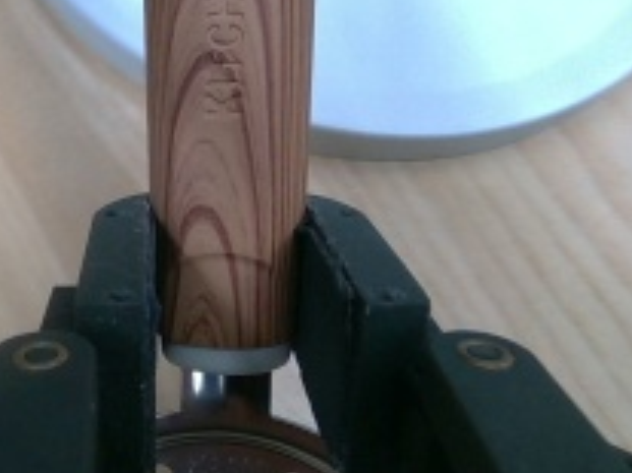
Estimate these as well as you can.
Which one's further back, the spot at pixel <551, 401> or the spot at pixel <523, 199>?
spot at pixel <523, 199>

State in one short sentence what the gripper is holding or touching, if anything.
The gripper is holding a brown wood-grain handle.

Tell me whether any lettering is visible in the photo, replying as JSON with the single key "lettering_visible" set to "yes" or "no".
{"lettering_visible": "yes"}

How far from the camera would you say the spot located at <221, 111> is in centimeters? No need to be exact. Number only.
9

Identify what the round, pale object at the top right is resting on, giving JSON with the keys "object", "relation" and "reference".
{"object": "round pale object", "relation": "on", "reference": "light wood-grain surface"}

